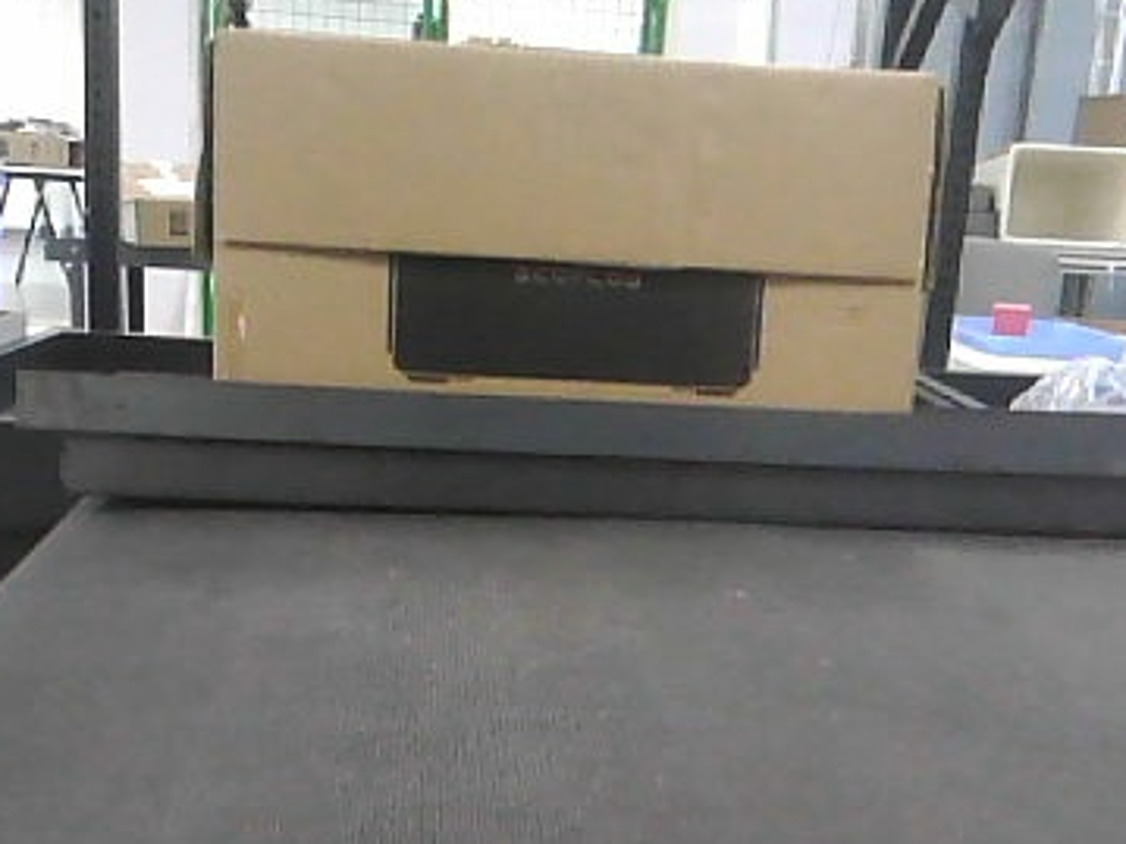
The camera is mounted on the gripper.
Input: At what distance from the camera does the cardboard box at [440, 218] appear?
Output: 97 centimetres
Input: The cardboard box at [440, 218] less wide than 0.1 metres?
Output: no
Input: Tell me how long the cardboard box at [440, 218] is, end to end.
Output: 45 centimetres
